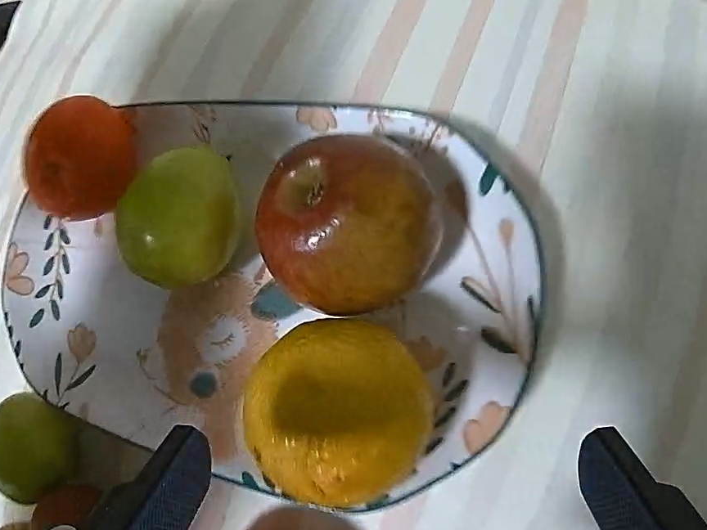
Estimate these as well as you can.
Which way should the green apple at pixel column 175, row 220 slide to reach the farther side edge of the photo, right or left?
Right.
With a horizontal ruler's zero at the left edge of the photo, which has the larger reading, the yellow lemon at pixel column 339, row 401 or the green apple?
The yellow lemon.
